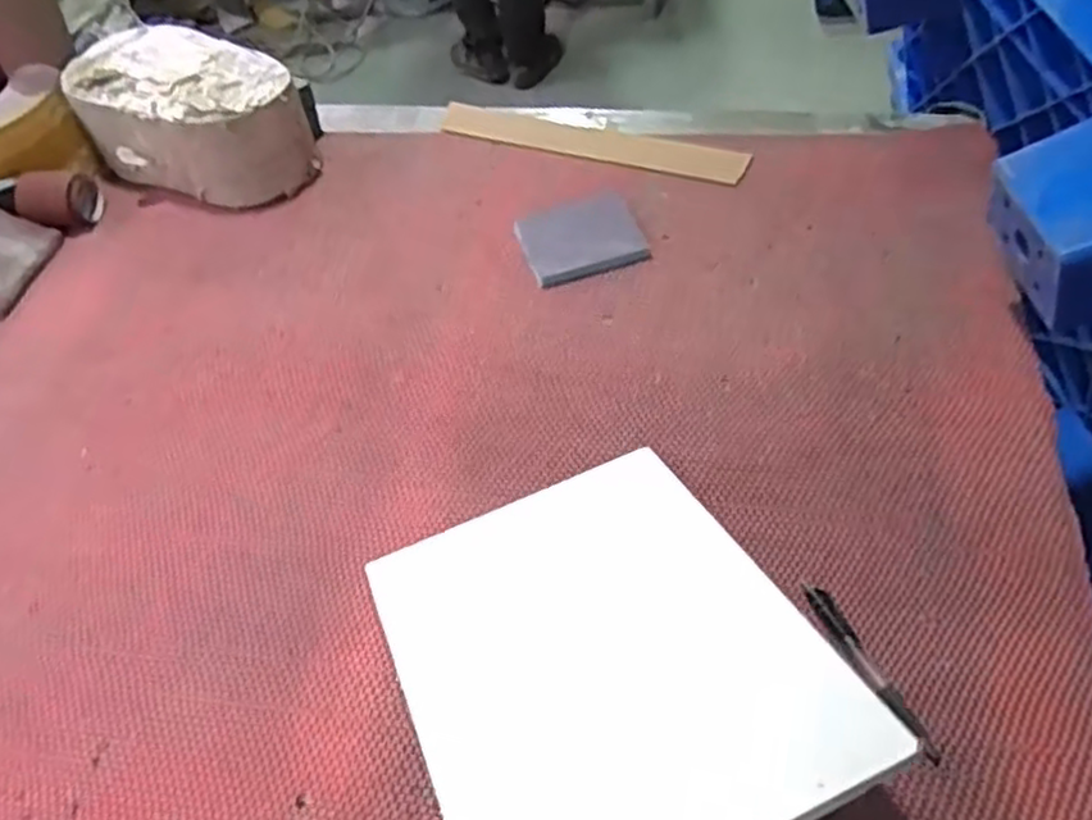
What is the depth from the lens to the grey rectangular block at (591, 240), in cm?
90.1
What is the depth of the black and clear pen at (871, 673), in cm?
61.1
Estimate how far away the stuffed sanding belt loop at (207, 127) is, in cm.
100.2
